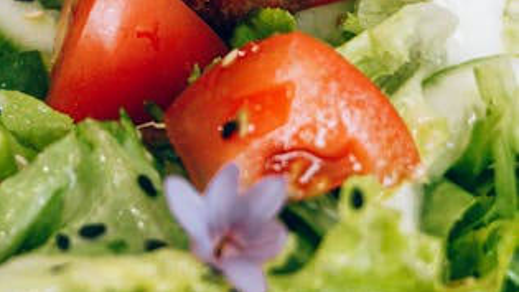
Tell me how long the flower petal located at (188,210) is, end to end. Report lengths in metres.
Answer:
Approximately 0.011 metres.
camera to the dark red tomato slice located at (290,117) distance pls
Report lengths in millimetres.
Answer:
Approximately 365 millimetres.
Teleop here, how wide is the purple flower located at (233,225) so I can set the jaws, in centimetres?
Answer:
Approximately 2.0 centimetres.
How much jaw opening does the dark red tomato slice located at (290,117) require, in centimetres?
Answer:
Approximately 2.4 centimetres.
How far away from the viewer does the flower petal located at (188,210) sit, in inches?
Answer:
Approximately 13.4 inches.
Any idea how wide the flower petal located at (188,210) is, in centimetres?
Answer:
Approximately 0.5 centimetres.
